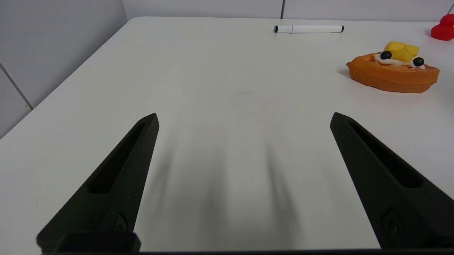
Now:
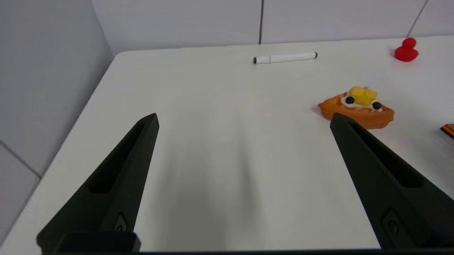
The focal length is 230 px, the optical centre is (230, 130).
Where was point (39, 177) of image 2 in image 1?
[30, 108]
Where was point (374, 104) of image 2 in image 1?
[415, 60]
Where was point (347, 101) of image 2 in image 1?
[382, 57]
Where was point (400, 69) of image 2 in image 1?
[437, 47]
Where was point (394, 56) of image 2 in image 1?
[430, 34]
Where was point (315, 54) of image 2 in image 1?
[342, 27]
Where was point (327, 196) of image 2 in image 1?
hidden
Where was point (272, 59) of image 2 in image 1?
[295, 29]
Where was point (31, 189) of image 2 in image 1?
[19, 117]
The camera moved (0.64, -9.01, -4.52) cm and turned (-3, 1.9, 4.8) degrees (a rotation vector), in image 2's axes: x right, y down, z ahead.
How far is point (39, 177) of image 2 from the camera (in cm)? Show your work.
Same point in image 1: (30, 108)
Lens distortion: small
With the camera's turn undone = (30, 108) rotated by (3, -1.9, -4.8) degrees = (14, 113)
Parallax in y = 113 - 177 = -64 px
Pixels from centre = 113 - 130 = -17 px
Depth = (focal length * move down - pixels from centre * move ahead) / parallax = (230 * (-9.01) - (-17) * (-4.52)) / (-64) = (-2072.3 - 76.84) / (-64) = -2149.14 / (-64) = 33.6 cm
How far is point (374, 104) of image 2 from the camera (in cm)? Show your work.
Same point in image 1: (415, 60)
Lens distortion: small
With the camera's turn undone = (415, 60) rotated by (3, -1.9, -4.8) degrees = (399, 34)
Parallax in y = 34 - 104 = -70 px
Pixels from centre = 34 - 130 = -96 px
Depth = (focal length * move down - pixels from centre * move ahead) / parallax = (230 * (-9.01) - (-96) * (-4.52)) / (-70) = (-2072.3 - 433.92) / (-70) = -2506.22 / (-70) = 35.8 cm
